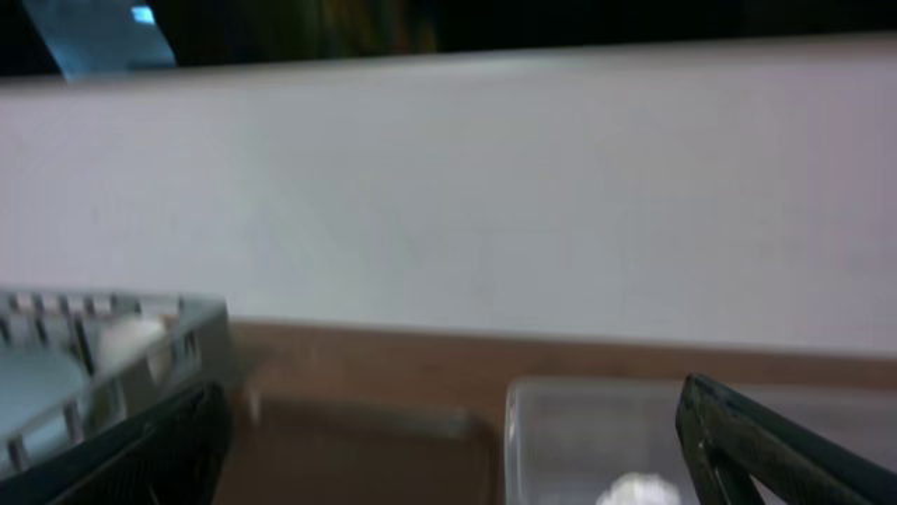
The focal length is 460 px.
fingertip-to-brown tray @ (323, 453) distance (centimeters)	37.1
